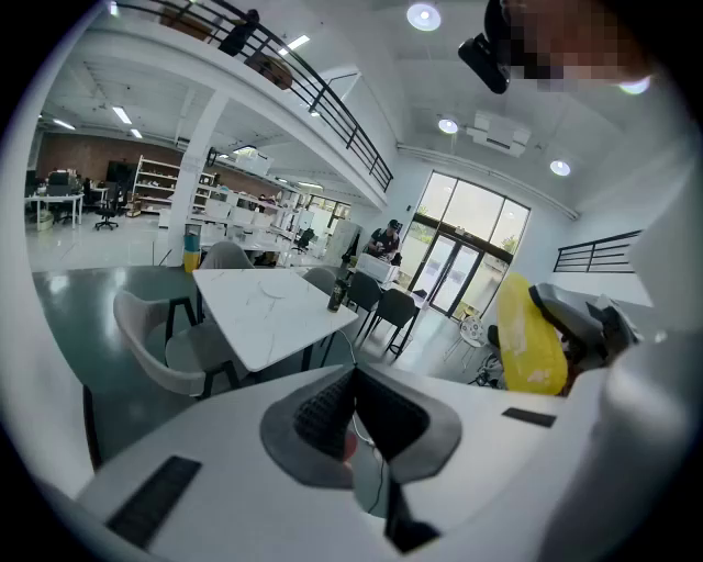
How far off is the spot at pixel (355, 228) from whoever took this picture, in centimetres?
548.0 centimetres
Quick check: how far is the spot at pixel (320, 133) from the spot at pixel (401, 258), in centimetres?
414.7 centimetres
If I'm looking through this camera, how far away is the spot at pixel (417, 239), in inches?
204.7 inches
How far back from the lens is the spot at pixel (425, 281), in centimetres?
522.7 centimetres
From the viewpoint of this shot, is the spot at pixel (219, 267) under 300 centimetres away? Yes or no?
yes
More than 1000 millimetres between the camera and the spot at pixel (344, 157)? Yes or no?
yes
